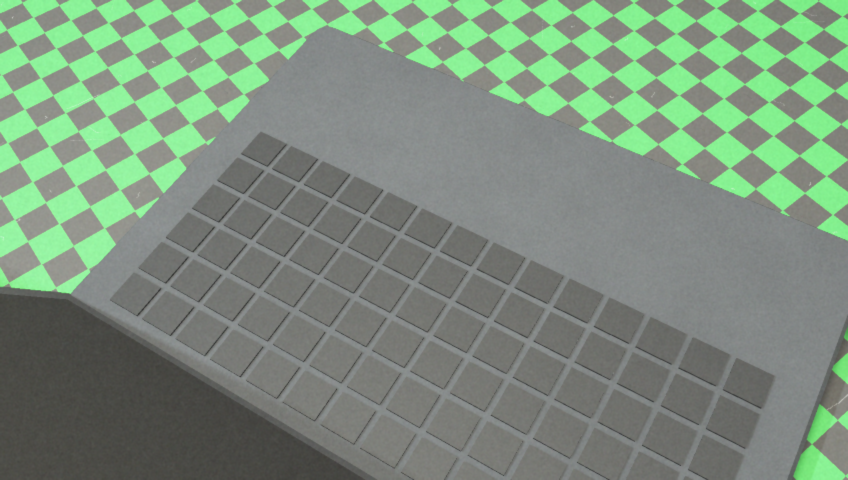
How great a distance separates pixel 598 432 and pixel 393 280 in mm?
109

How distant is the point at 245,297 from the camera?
14.37 inches

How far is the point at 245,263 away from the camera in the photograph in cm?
37.5

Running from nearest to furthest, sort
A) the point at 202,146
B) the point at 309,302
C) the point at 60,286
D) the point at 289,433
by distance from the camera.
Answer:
the point at 289,433, the point at 309,302, the point at 60,286, the point at 202,146

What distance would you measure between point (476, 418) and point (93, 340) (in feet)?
0.502

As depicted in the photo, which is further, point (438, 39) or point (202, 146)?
point (438, 39)

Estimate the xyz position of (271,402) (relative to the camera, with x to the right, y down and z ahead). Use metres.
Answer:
(-0.062, 0.067, 0.339)

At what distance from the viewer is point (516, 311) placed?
0.357 meters

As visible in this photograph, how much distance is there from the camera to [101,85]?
0.455 metres

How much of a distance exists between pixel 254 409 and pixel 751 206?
0.241 m

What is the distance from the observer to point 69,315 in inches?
13.26

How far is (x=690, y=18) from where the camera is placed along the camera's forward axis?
1.541 feet

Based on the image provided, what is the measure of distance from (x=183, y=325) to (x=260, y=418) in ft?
0.207

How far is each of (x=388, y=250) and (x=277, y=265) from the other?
51 millimetres

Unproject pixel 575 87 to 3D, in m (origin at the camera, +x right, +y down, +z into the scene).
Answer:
(0.081, -0.082, 0.444)

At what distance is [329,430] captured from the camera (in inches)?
13.07

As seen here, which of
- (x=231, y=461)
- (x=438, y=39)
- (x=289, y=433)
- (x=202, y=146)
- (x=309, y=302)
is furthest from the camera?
(x=438, y=39)

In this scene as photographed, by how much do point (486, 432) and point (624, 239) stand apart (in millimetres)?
112

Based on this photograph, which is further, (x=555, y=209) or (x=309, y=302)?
(x=555, y=209)

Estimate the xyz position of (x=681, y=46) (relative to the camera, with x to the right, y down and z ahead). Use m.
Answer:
(0.143, -0.107, 0.458)

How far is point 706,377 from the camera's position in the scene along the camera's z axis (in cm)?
33.8

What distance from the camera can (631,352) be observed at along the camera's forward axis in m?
0.346
